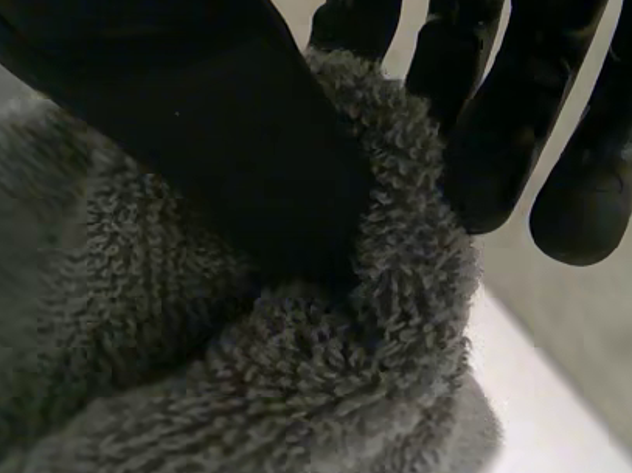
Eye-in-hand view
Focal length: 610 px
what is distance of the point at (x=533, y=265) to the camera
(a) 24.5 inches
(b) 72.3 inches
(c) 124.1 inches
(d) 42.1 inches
a
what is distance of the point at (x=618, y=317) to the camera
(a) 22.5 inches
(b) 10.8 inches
a
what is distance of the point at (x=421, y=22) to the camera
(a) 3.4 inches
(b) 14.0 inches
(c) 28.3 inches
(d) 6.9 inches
c
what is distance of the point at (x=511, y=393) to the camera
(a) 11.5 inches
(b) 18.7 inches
b
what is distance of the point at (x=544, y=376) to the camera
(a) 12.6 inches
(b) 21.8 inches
b
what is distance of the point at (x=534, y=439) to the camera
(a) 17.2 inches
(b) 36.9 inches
a
